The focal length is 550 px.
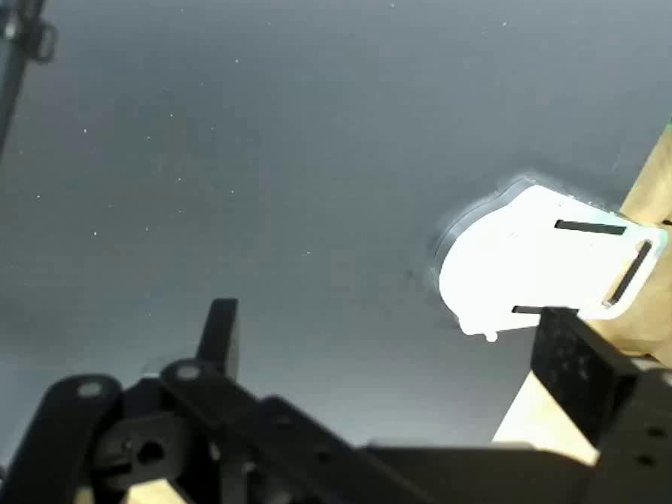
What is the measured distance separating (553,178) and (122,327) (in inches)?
18.91

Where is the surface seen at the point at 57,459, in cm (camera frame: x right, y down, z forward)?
(-4.4, 3.3, 8.4)

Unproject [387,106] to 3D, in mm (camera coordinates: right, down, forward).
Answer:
(46, -133, 513)

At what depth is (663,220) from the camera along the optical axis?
72.05 inches

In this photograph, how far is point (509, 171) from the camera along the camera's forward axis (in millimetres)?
593

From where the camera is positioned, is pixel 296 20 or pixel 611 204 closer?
pixel 296 20

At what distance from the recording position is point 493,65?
527 millimetres

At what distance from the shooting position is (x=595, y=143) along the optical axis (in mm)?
608

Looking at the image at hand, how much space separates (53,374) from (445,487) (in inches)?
22.24

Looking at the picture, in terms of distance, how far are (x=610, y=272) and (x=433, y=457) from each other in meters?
0.636

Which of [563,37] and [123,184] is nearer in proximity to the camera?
[123,184]

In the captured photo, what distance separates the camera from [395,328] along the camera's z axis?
0.662 m

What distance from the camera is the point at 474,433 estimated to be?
32.38 inches

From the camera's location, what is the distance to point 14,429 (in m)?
0.572

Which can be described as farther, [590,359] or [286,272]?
[286,272]

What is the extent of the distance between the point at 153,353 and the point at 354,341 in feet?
0.759

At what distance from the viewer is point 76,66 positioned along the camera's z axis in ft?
1.356

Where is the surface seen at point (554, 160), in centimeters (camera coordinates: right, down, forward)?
(22.8, -9.6, 60.4)

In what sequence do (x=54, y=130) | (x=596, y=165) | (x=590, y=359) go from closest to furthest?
1. (x=590, y=359)
2. (x=54, y=130)
3. (x=596, y=165)

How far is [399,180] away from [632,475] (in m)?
0.486

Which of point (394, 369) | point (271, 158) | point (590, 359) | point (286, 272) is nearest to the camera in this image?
point (590, 359)

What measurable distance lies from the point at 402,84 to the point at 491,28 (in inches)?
3.59

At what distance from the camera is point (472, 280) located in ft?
2.018
